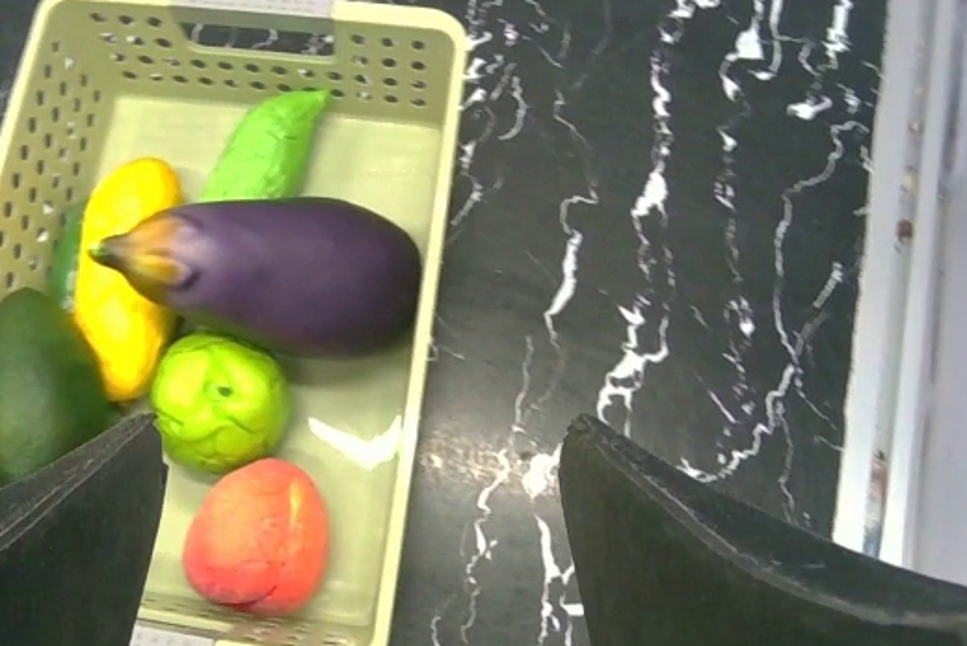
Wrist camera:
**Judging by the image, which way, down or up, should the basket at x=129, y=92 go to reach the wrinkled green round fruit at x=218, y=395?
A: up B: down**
B

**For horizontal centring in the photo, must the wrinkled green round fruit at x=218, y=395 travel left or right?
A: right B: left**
A

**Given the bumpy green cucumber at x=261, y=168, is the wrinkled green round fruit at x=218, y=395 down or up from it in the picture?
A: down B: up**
A

